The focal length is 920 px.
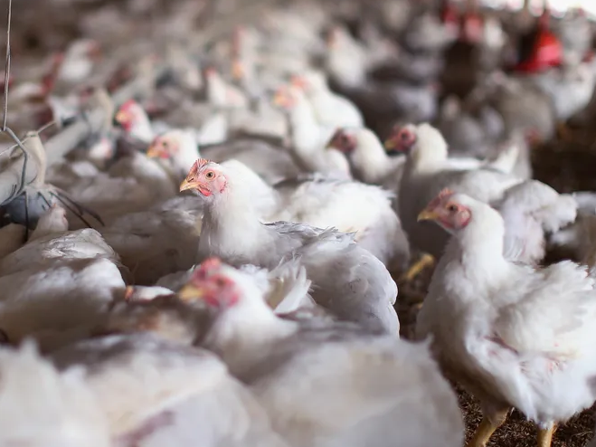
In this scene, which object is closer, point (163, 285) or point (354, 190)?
point (163, 285)

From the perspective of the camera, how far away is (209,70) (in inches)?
305

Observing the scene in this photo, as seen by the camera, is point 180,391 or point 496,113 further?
point 496,113

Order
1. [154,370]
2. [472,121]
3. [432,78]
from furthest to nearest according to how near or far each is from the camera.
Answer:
1. [432,78]
2. [472,121]
3. [154,370]

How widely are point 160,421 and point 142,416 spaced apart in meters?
0.05

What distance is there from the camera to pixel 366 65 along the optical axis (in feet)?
36.4

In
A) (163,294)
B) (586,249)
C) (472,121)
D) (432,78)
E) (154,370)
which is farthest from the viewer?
(432,78)

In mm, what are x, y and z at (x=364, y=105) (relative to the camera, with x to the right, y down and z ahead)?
(628, -1118, 8825)

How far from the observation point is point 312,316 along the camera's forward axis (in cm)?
260

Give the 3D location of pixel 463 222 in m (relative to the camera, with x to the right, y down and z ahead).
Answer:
(0.54, -0.01, 3.11)

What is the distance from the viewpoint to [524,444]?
340cm

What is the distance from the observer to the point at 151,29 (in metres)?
11.8

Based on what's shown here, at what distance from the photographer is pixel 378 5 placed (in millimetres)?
17006

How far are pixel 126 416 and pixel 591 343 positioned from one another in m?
1.51

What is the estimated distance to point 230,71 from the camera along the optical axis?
852 cm

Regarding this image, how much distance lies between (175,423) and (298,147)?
3715mm

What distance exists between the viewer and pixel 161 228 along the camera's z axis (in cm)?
361

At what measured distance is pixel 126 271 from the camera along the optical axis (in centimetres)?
323

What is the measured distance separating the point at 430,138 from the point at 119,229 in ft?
6.13

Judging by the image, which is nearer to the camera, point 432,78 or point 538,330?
point 538,330

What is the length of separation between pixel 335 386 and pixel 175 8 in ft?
43.0

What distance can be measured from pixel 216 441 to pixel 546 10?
31.2ft

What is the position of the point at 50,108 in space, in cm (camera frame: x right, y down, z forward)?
(-153, -71, 559)
